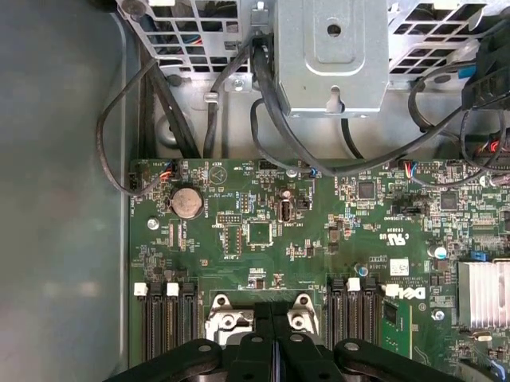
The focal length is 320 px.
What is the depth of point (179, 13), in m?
0.155
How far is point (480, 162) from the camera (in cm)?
21.5
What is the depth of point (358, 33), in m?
0.137
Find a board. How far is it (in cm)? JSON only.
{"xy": [252, 247], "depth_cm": 21.5}
